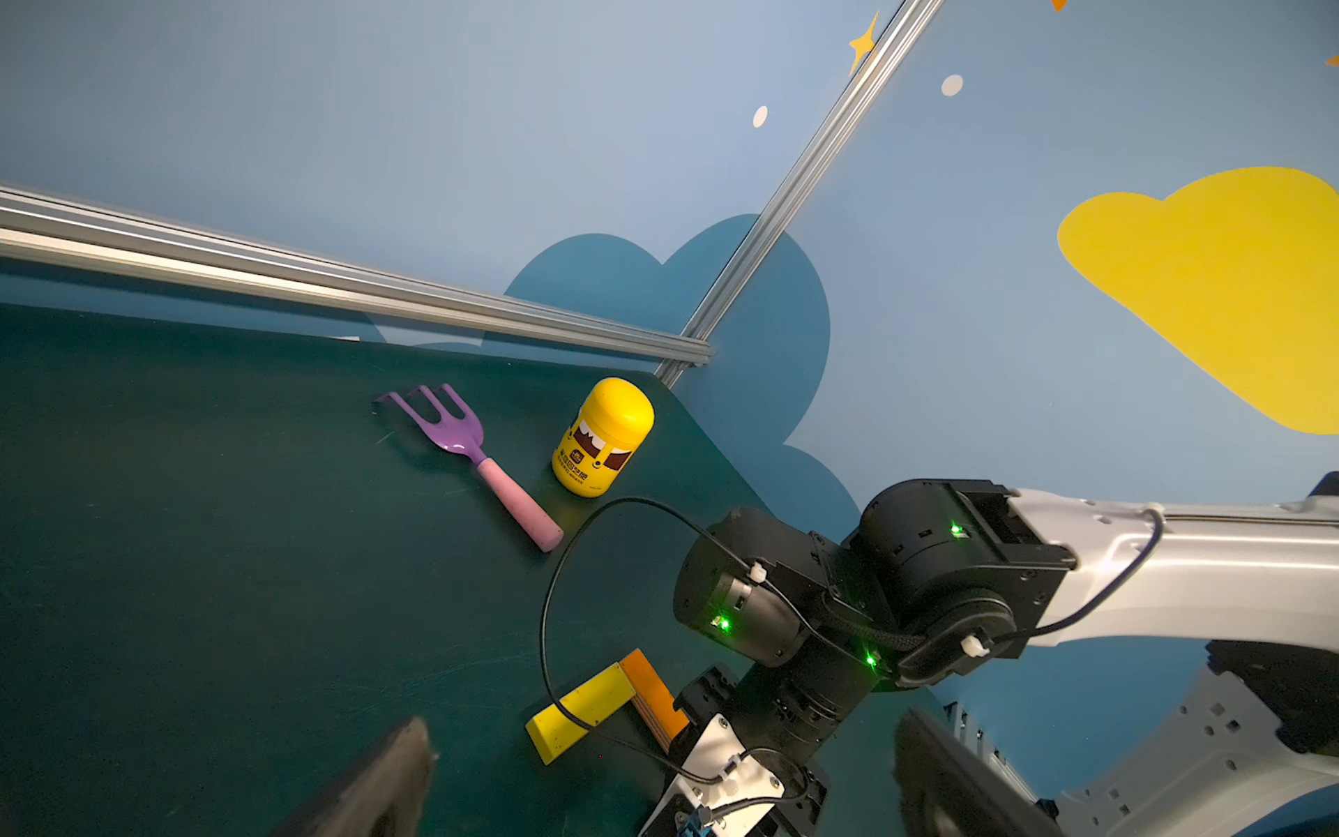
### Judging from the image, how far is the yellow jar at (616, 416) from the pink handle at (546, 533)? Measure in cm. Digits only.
12

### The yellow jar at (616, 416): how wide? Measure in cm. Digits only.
6

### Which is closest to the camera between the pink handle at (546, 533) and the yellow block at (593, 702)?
yellow block

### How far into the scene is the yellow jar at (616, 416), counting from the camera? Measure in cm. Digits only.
45

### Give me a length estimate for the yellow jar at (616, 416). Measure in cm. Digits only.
12

